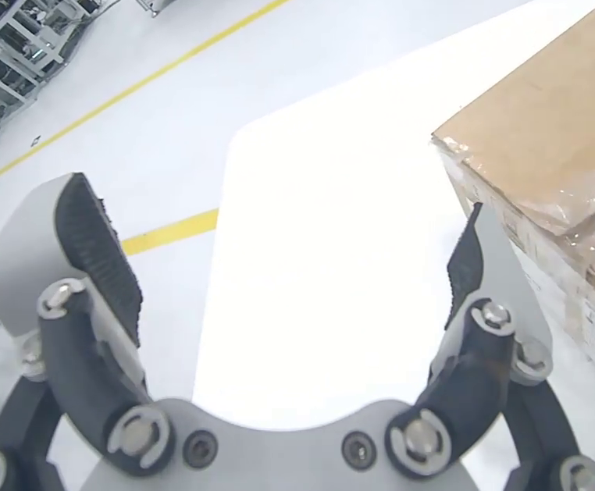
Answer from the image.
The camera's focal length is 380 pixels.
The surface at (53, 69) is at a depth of 4.03 meters.
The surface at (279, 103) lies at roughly 1.64 meters from the camera.
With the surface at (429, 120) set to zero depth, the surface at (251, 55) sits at 1.46 meters.
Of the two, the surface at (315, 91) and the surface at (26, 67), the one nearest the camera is the surface at (315, 91).
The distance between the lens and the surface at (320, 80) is 1.57 meters.
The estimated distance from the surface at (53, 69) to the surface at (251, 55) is 3.56 meters.
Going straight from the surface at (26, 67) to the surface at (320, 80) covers 4.12 meters.
